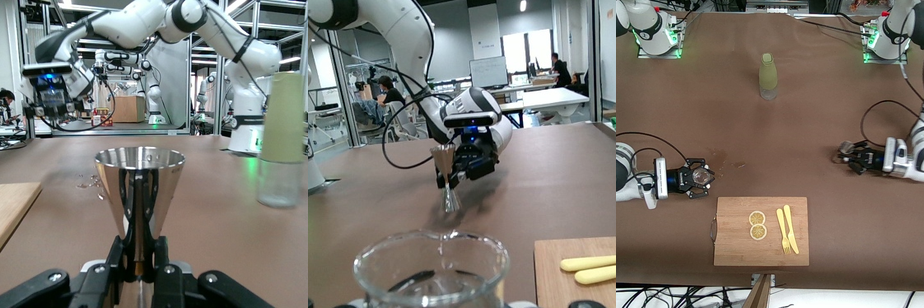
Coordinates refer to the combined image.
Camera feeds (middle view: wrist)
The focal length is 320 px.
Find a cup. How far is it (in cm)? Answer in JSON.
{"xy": [429, 299], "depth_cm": 10.0}
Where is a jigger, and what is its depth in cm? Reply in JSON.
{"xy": [446, 173], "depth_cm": 58.0}
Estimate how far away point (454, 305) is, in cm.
9.8
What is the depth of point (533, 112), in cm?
274.7
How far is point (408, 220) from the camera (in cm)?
65.1
